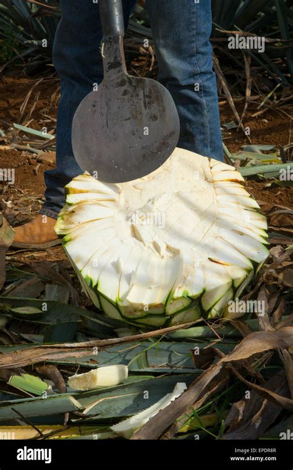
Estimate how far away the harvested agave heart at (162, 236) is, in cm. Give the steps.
Edge pixels: (57, 234), (268, 234)
Real span ≈ 32.9 cm
Span in the image = 268 - 57 = 211 px
Focal length ≈ 1220 px
Distance = focal length * real span / span in the image = 1220 * 32.9 / 211 = 190.2 cm
